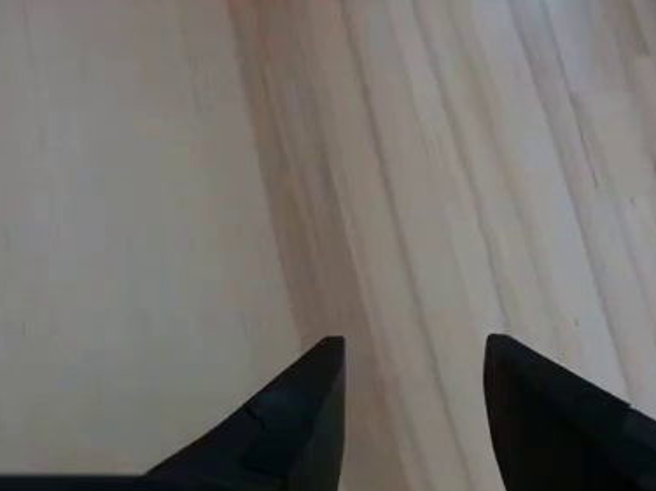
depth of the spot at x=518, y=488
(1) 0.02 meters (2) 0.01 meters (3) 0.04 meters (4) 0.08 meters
4
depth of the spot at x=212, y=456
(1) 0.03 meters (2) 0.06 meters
2
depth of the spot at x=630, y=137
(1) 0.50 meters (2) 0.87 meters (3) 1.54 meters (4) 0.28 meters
4
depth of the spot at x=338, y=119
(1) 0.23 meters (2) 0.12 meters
1
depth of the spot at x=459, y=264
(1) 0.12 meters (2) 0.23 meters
2
